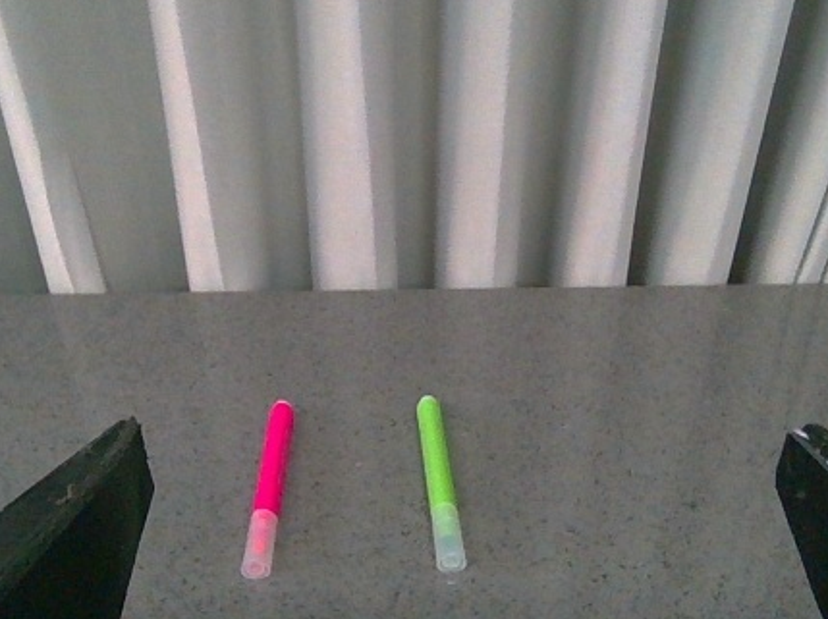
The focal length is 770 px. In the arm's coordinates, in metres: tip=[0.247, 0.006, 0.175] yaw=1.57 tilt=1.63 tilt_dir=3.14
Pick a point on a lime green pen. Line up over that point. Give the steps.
Lime green pen: pixel (448, 538)
Where the gripper would land: below the picture
Offset right in the picture ≈ 0.018 m
Offset up in the picture ≈ 0.231 m
Picture right, in the arm's axes = (cos(yaw), sin(yaw)) = (cos(1.57), sin(1.57)) = (0.001, 1.000)
Picture up, in the arm's axes = (-sin(yaw), cos(yaw)) = (-1.000, 0.001)
Move = offset right · picture right + offset up · picture up = 0.018 · (0.001, 1.000) + 0.231 · (-1.000, 0.001) = (-0.231, 0.018) m
Target = tip + move = (0.247, 0.006) + (-0.231, 0.018) = (0.016, 0.024) m
Distance to move = √((-0.231)² + 0.018²) = 0.232 m
Lined up already (within 0.02 m)? 0.232 ≥ 0.02, so no
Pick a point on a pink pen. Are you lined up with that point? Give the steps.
Pink pen: pixel (267, 504)
Where the gripper would land: below the picture
Offset right in the picture ≈ -0.084 m
Offset up in the picture ≈ 0.254 m
Picture right, in the arm's axes = (cos(yaw), sin(yaw)) = (cos(1.57), sin(1.57)) = (0.001, 1.000)
Picture up, in the arm's axes = (-sin(yaw), cos(yaw)) = (-1.000, 0.001)
Move = offset right · picture right + offset up · picture up = -0.084 · (0.001, 1.000) + 0.254 · (-1.000, 0.001) = (-0.254, -0.084) m
Target = tip + move = (0.247, 0.006) + (-0.254, -0.084) = (-0.007, -0.078) m
Distance to move = √((-0.254)² + (-0.084)²) = 0.268 m
Lined up (within 0.02 m)? 0.268 ≥ 0.02, so no
